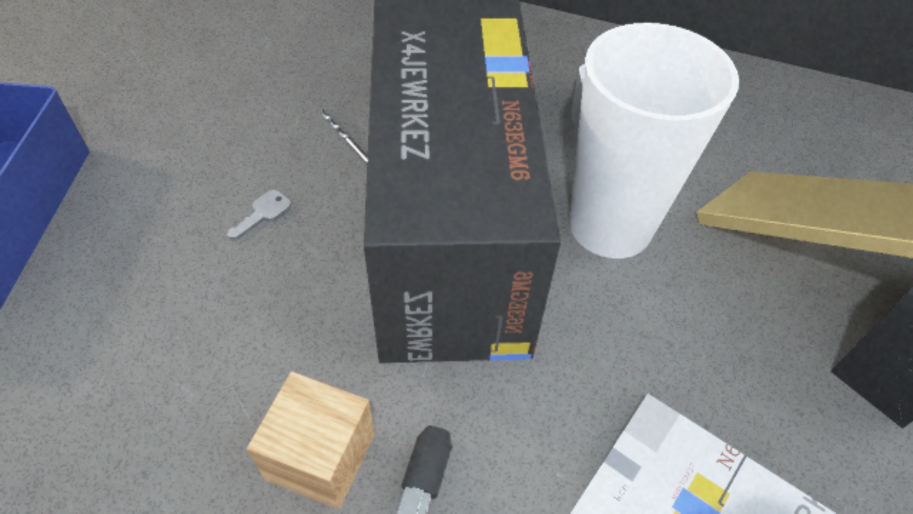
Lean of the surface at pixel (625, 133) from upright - 5 degrees
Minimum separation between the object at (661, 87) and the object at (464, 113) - 0.9 inches
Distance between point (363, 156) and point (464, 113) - 5.1 inches
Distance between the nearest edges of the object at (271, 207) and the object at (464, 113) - 2.1 inches
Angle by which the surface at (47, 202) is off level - 90 degrees
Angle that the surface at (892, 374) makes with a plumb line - 0 degrees
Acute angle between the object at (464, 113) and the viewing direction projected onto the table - 5 degrees
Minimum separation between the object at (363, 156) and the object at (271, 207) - 2.1 inches
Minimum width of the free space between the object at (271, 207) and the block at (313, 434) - 4.5 inches
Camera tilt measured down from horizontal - 53 degrees
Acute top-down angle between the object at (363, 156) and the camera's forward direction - 39 degrees
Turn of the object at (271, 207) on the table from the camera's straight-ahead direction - 39 degrees
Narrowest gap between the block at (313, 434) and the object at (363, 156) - 6.4 inches
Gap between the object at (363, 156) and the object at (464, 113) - 0.3 inches
